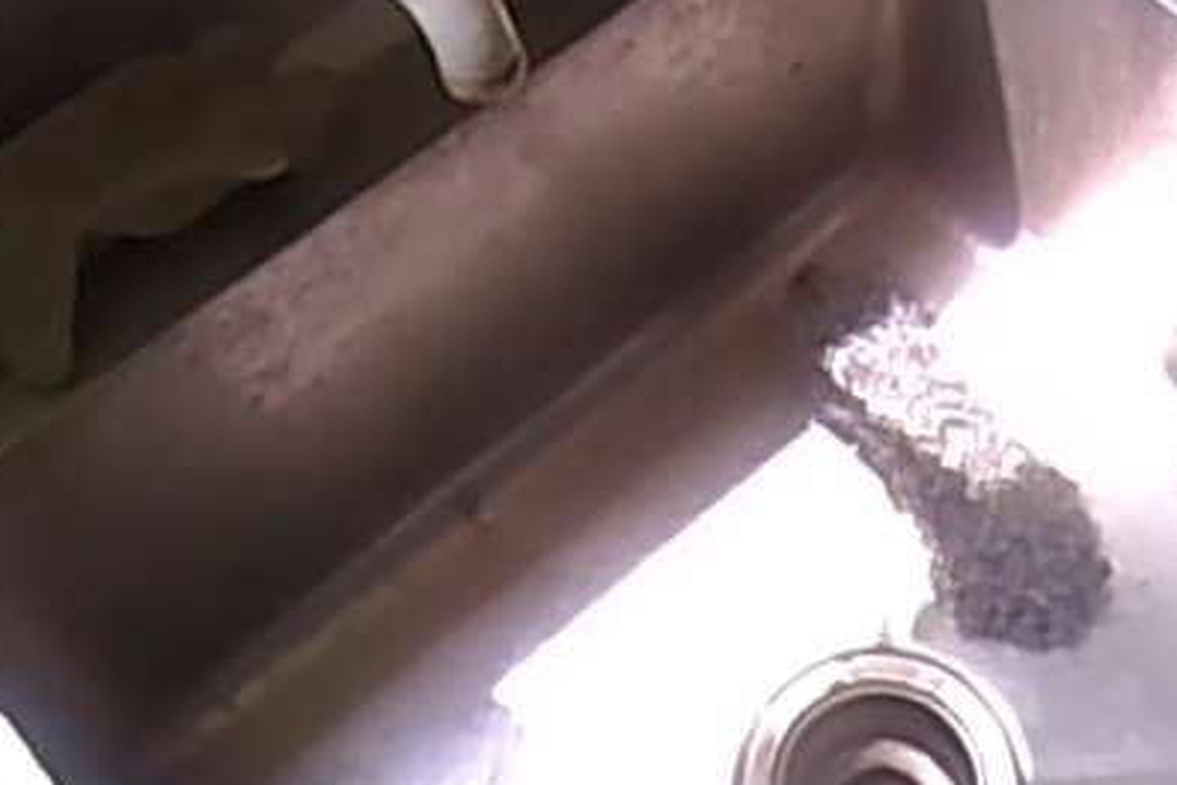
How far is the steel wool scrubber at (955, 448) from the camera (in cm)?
82.4
